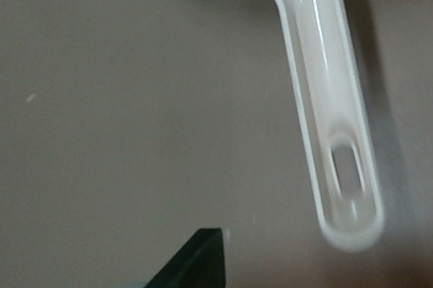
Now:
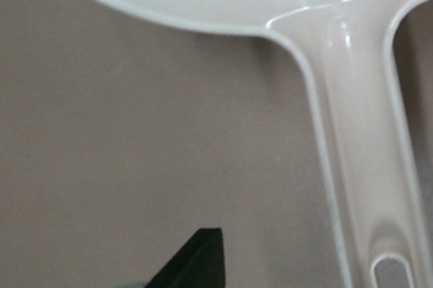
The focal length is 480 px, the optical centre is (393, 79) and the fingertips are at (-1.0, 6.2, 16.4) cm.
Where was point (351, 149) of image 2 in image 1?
[314, 64]
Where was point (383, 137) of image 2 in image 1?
[336, 55]
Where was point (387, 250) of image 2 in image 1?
[340, 137]
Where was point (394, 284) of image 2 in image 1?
[345, 163]
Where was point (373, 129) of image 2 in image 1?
[329, 50]
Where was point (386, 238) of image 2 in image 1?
[340, 130]
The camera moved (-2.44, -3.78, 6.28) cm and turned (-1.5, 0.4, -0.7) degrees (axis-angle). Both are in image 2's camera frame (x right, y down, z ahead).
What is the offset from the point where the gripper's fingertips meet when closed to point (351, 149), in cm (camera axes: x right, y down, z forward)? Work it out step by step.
Match in image 1: (314, 64)
Lens distortion: small
Corrected for the turn = (314, 64) rotated by (1.5, -0.4, 0.7) degrees = (311, 50)
Parallax in y = 50 - 149 = -99 px
Pixels from centre = 50 - 79 = -29 px
Depth = (focal length * move down - pixels from centre * move ahead) / parallax = (480 * (-3.78) - (-29) * 6.28) / (-99) = (-1814.4 - (-182.12)) / (-99) = -1632.28 / (-99) = 16.5 cm
Right of the camera = (x - centre x) * depth / focal length = (351 - 393) * 16.5 / 480 = -1.4 cm
Down from the camera = (y - centre y) * depth / focal length = (149 - 79) * 16.5 / 480 = 2.4 cm
Offset = (right, down, depth) - fingertips = (-1.4, 2.4, 16.5) - (-1.0, 6.2, 16.4) = (-0.4, -3.8, 0.1) cm
Between the fingers? no
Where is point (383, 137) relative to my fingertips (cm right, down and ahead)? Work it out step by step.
Match in image 1: (336, 55)
Lens distortion: small
Corrected for the turn = (336, 55) rotated by (1.5, -0.4, 0.7) degrees = (333, 42)
Parallax in y = 42 - 137 = -95 px
Pixels from centre = 42 - 79 = -37 px
Depth = (focal length * move down - pixels from centre * move ahead) / parallax = (480 * (-3.78) - (-37) * 6.28) / (-95) = (-1814.4 - (-232.36)) / (-95) = -1582.04 / (-95) = 16.7 cm
Right of the camera = (x - centre x) * depth / focal length = (383 - 393) * 16.7 / 480 = -0.3 cm
Down from the camera = (y - centre y) * depth / focal length = (137 - 79) * 16.7 / 480 = 2.0 cm
Offset = (right, down, depth) - fingertips = (-0.3, 2.0, 16.7) - (-1.0, 6.2, 16.4) = (0.7, -4.2, 0.3) cm
Between the fingers? no
